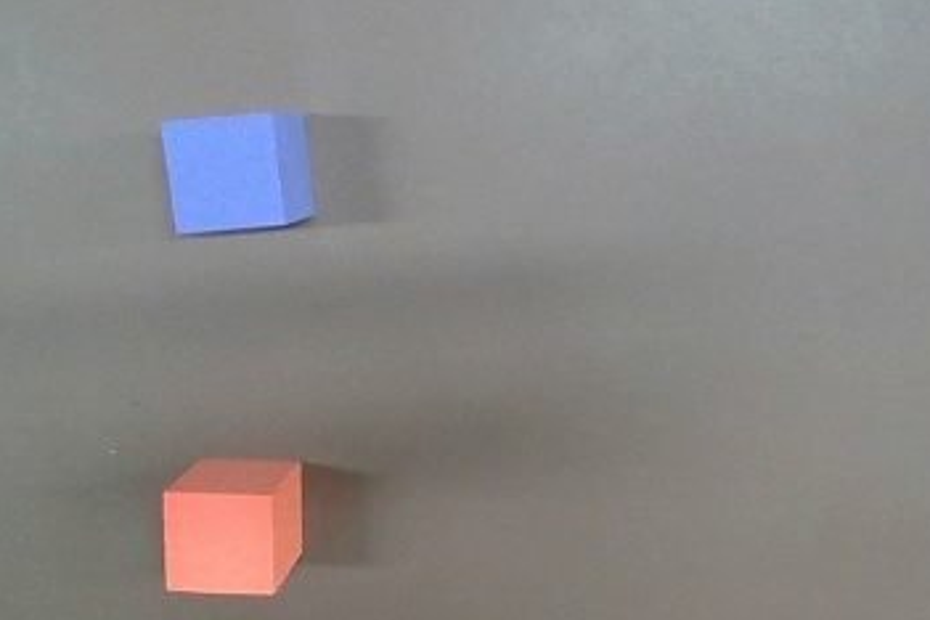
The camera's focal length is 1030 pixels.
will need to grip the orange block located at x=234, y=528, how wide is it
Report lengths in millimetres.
79
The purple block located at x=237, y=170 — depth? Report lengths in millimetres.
535
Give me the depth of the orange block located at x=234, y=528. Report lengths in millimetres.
573
